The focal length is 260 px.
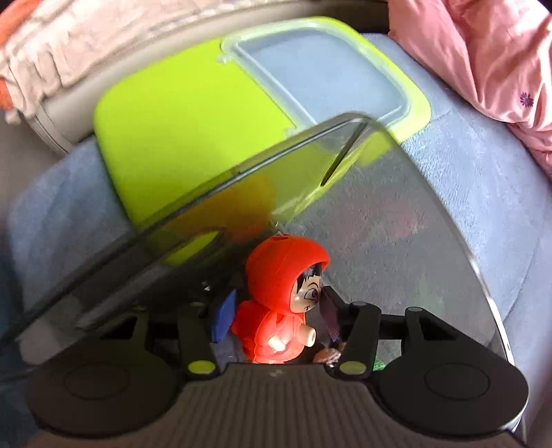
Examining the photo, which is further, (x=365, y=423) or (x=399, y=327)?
(x=399, y=327)

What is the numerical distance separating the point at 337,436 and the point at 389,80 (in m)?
0.436

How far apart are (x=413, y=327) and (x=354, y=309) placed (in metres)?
0.034

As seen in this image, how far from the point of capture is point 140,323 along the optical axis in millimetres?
74

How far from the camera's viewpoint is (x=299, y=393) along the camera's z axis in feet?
0.156

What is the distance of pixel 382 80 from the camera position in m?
0.320

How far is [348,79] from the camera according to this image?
30.3cm

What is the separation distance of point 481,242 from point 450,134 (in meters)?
0.185

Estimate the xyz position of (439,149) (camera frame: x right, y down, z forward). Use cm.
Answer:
(24.3, -13.2, 32.3)

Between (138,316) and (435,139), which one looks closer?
(138,316)

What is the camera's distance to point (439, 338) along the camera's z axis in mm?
71

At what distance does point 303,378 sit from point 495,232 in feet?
1.434

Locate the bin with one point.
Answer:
(396, 206)

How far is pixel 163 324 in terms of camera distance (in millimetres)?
82

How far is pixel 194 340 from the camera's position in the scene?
69 mm

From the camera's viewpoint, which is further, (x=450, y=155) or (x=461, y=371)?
(x=450, y=155)

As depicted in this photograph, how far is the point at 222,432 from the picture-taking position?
0.117 feet

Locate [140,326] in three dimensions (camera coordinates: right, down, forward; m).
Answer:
(-0.046, 0.030, 0.072)

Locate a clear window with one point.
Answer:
[327,74]
